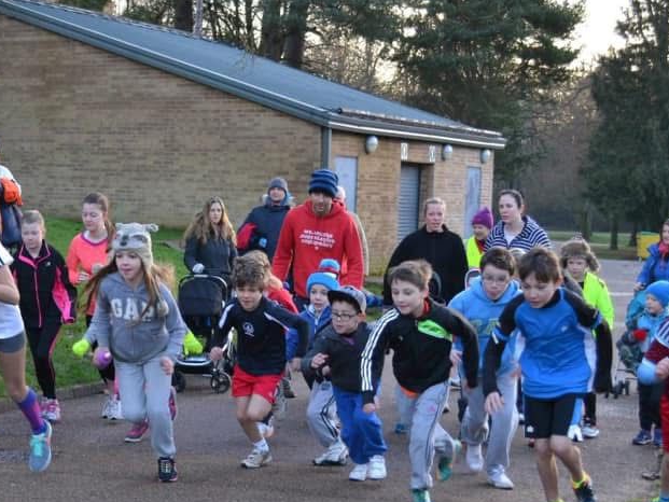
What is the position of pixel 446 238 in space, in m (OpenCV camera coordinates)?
(1.05, -0.12, 9.93)

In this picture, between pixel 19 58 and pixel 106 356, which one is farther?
pixel 19 58

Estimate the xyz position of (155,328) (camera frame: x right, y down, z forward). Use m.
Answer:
(-1.22, 0.52, 7.12)

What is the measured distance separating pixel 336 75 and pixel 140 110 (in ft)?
77.9

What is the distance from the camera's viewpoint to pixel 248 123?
22562mm

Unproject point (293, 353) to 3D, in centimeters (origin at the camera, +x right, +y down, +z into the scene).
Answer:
(-31, 77, 789)

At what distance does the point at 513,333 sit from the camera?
6510mm

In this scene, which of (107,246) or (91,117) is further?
(91,117)

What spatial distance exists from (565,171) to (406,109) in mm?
44040

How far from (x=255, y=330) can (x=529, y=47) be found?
3677 cm

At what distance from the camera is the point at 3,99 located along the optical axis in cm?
2483

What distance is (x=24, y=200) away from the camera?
79.3 ft

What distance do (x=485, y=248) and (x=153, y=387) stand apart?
429cm

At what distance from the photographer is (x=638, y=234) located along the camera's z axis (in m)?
56.0

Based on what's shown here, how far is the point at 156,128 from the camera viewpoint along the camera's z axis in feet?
76.6

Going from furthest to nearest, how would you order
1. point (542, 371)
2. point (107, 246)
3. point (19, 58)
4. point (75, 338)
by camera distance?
point (19, 58) > point (75, 338) > point (107, 246) > point (542, 371)

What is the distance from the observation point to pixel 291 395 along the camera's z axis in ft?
35.3

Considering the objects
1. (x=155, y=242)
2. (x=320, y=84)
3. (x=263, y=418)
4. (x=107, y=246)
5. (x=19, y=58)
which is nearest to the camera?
(x=263, y=418)

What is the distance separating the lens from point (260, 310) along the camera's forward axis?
24.8 ft

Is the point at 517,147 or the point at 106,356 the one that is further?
the point at 517,147

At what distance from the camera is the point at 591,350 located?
6.59m

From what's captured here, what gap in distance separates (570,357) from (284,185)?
5.91 metres

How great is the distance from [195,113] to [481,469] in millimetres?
16443
